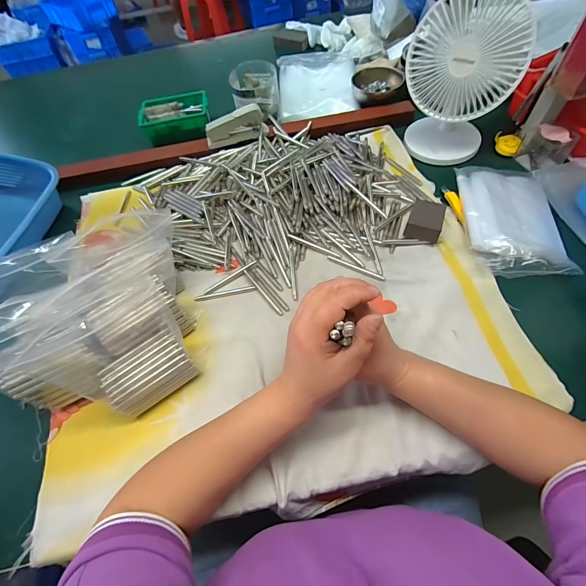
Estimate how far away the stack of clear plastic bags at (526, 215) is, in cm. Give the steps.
Endpoints: (455, 170), (582, 272)
Physical span ≈ 24.7 cm
Span in pixels = √((582 - 455)² + (272 - 170)²) = 163 px
Focal length ≈ 320 px
Depth = focal length × physical span / span in pixels = 320 × 24.7 / 163 = 48.5 cm
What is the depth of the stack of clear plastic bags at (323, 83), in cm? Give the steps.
Endpoints: (279, 105), (358, 105)
Physical span ≈ 18.7 cm
Span in pixels = 358 - 279 = 79 px
Depth = focal length × physical span / span in pixels = 320 × 18.7 / 79 = 75.7 cm
